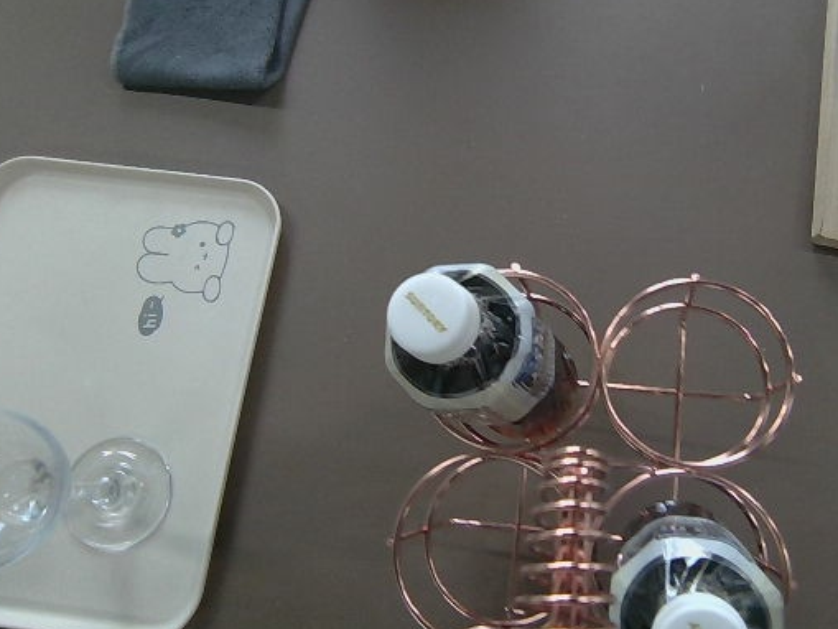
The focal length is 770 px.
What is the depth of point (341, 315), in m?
0.532
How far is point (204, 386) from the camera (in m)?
0.517
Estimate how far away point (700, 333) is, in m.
0.528
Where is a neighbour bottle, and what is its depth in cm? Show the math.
Position in the image: (471, 349)
Opposite edges: (423, 405), (534, 307)
Size in pixels = √((534 − 423)² + (405 − 307)²) = 148 px
Real size ≈ 6.3 cm
Depth = focal length × real size ÷ size in pixels = 770 × 6.3 ÷ 148 = 32.8 cm
